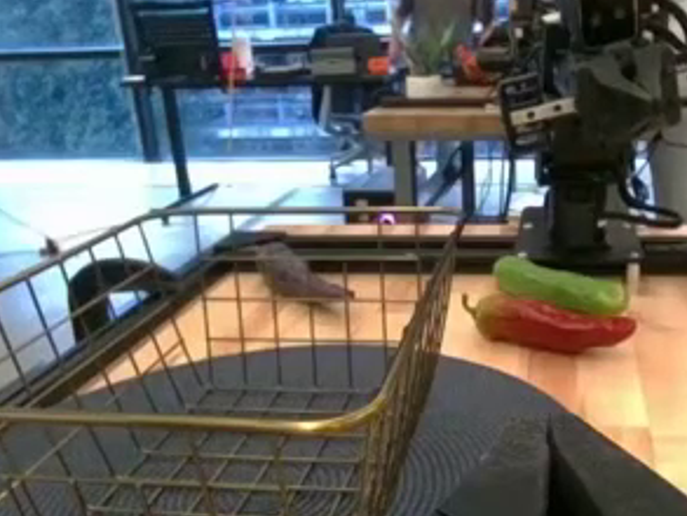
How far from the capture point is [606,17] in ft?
1.79

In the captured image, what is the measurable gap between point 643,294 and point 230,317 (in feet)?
1.22

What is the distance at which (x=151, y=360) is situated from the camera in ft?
2.03

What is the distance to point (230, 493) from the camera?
42.8 centimetres

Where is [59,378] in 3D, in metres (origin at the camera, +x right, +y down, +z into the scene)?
(-0.200, 0.088, 0.578)

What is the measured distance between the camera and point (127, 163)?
5.09 meters

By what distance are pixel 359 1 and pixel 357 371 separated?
4069mm

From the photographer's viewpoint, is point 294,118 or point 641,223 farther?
point 294,118

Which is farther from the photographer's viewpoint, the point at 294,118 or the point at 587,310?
the point at 294,118

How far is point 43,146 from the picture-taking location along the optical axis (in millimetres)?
5202

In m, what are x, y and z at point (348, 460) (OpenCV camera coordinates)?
(0.004, 0.117, 0.436)

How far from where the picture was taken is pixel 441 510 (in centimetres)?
7.3

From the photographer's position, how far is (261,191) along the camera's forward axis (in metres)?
4.62

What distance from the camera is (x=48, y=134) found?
5.17 m

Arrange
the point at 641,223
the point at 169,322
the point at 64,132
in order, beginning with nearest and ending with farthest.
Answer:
the point at 169,322
the point at 641,223
the point at 64,132

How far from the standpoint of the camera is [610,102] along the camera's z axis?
20.46 inches

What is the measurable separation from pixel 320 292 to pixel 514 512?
623 mm

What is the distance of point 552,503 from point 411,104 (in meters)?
2.09

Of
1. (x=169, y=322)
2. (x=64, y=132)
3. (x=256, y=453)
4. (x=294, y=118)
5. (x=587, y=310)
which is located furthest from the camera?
(x=64, y=132)

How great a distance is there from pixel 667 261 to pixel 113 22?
15.172 ft

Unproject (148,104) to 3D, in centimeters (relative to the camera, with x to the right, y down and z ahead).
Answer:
(-114.9, -92.1, 494.8)

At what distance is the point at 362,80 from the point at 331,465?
3.19 metres

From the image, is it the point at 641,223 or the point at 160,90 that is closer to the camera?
the point at 641,223
